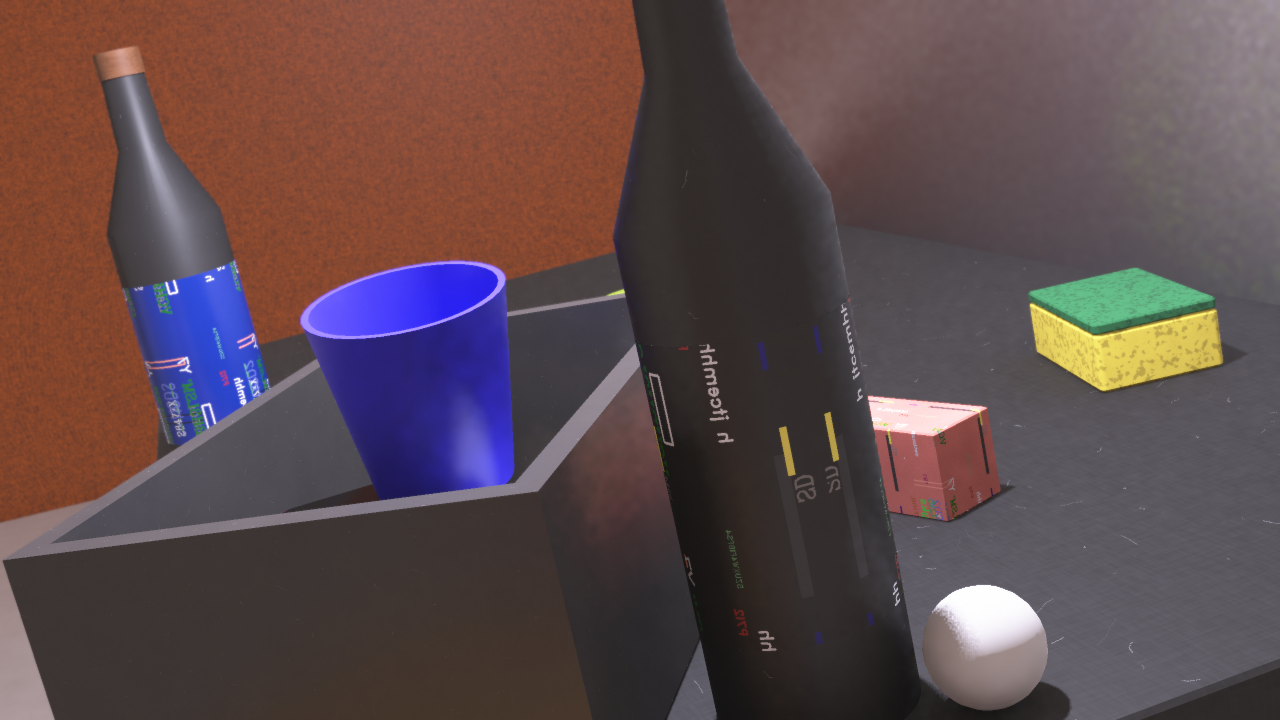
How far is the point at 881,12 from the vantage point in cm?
133.6

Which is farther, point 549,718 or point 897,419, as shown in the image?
point 897,419

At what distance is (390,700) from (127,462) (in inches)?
134.12

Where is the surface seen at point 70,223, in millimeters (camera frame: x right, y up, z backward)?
(-1345, 322, -3572)

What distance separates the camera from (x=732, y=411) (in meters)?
0.497

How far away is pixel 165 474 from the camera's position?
0.609 meters

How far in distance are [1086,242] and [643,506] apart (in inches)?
25.48

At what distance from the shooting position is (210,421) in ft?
3.317

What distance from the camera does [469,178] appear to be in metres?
3.684

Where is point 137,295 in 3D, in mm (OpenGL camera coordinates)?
(-331, 43, -996)

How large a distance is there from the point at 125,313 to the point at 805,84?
8.288ft

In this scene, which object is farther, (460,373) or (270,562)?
(460,373)

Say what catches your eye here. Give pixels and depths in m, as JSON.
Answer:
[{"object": "sponge", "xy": [1126, 328], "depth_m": 0.833}, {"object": "cup", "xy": [421, 377], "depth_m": 0.608}]

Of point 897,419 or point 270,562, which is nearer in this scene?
point 270,562

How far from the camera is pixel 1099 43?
1.040m

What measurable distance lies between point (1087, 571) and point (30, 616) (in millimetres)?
408

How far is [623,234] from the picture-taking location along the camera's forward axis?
0.505 meters

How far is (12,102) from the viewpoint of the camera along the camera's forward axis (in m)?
3.499
